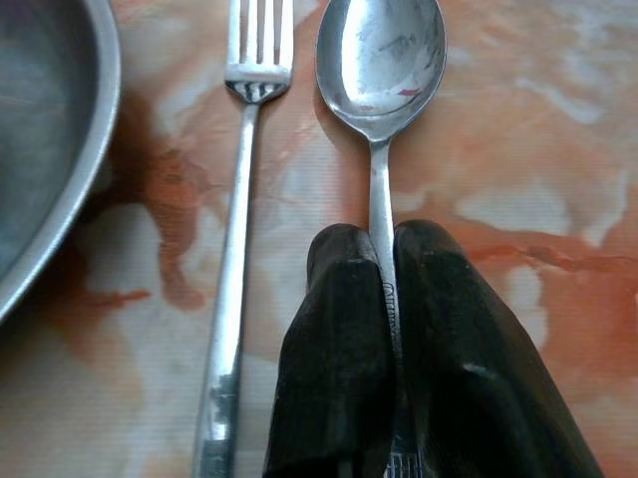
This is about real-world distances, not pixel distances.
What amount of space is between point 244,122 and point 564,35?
118mm

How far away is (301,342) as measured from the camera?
65mm

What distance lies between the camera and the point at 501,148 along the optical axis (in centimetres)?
12.3

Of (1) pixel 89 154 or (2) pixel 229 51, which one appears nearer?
(1) pixel 89 154

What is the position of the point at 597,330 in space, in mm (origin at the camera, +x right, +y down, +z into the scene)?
(69, 24, 101)

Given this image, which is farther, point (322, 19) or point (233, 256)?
point (322, 19)

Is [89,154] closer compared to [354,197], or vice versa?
[89,154]

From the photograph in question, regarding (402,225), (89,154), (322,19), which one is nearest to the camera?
(89,154)

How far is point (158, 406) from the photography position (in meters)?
0.087

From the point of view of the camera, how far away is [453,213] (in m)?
0.112

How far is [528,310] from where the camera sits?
103mm

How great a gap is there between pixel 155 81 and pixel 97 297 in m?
0.071

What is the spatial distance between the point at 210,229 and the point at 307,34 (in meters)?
0.076

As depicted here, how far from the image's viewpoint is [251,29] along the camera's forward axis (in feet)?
0.439

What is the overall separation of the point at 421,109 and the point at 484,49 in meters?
0.034

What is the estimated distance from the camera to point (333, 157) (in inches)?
4.60

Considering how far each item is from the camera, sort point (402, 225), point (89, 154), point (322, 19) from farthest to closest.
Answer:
point (322, 19)
point (402, 225)
point (89, 154)

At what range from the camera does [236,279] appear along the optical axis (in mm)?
99

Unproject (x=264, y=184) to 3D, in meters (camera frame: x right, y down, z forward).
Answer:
(-0.016, -0.014, 0.114)

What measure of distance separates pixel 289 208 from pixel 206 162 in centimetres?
2.8

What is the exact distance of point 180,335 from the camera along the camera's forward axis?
93mm

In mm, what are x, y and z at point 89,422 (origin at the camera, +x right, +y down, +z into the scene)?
(-50, 40, 85)

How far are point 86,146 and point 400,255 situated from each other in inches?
2.85
